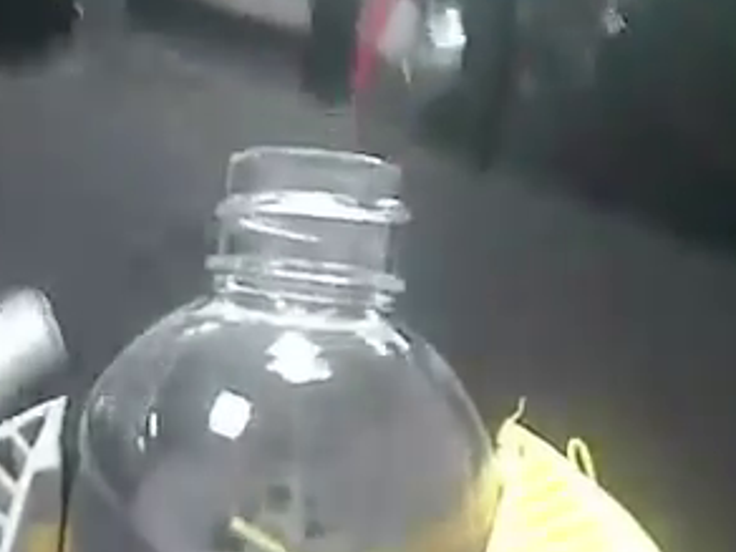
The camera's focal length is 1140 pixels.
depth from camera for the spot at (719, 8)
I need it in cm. 61.9
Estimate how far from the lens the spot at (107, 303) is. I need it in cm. 36.9
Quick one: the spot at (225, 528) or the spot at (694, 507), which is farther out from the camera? spot at (694, 507)
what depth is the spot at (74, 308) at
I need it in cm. 36.3
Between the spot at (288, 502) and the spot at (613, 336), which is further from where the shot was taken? spot at (613, 336)
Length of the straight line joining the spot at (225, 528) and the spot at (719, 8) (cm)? 57.6
